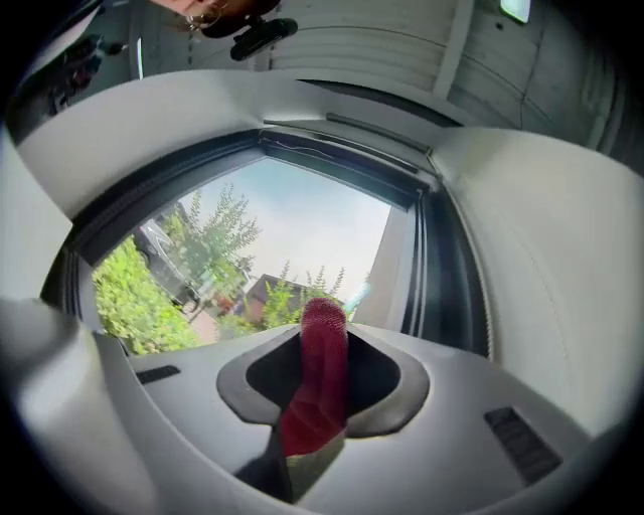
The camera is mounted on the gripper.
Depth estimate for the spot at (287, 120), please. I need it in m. 0.615 m.
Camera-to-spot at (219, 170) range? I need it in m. 0.437 m.
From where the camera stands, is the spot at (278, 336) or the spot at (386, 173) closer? The spot at (278, 336).
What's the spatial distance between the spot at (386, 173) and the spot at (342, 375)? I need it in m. 0.497 m.
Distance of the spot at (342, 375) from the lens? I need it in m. 0.072 m.
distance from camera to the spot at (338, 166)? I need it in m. 0.457 m.
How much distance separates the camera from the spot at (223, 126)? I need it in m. 0.382 m.
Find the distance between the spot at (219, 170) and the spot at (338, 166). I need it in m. 0.417 m.
